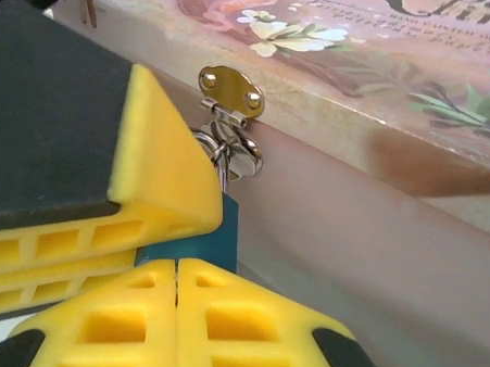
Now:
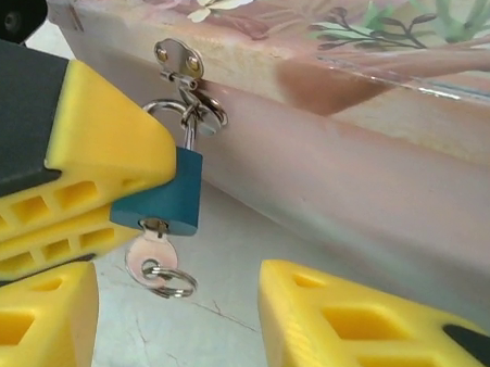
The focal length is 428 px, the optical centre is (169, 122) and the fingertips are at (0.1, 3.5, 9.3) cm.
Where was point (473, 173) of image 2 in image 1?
out of view
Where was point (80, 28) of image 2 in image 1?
[92, 24]
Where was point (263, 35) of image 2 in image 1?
[355, 92]
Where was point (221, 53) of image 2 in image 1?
[297, 99]
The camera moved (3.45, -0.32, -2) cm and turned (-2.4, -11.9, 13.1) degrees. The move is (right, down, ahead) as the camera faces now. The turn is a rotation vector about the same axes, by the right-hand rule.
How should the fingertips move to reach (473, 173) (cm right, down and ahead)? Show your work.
Same point in image 1: out of view, so can't triangulate
Estimated depth ≈ 8.3 cm
Right of the camera = (x - centre x) · depth / focal length = (473 - 169) · 8.3 / 428 = 5.9 cm
Down from the camera = (y - centre y) · depth / focal length = (173 - 122) · 8.3 / 428 = 1.0 cm
From the fingertips = (right, down, depth) - fingertips = (5.9, 1.0, 8.3) - (0.1, 3.5, 9.3) = (5.8, -2.5, -1.0) cm
Would the fingertips close on that exact spot? no
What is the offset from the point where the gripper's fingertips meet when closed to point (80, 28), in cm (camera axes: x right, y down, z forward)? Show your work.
Same point in image 1: (92, 24)
Lens distortion: small
Corrected for the turn = (92, 24) rotated by (2.4, 11.9, -13.1) degrees = (159, 17)
Shift in x = 159 - 80 = 79 px
Pixels from centre = 159 - 169 = -10 px
Depth = (focal length · move right - pixels from centre · move ahead) / shift = (428 · 3.45 - (-10) · (-2)) / 79 = (1476.6 - 20) / 79 = 1456.6 / 79 = 18.4 cm
Right of the camera = (x - centre x) · depth / focal length = (80 - 169) · 18.4 / 428 = -3.8 cm
Down from the camera = (y - centre y) · depth / focal length = (28 - 122) · 18.4 / 428 = -4.0 cm
From the fingertips = (right, down, depth) - fingertips = (-3.8, -4.0, 18.4) - (0.1, 3.5, 9.3) = (-3.9, -7.5, 9.1) cm
Would the fingertips close on that exact spot? no
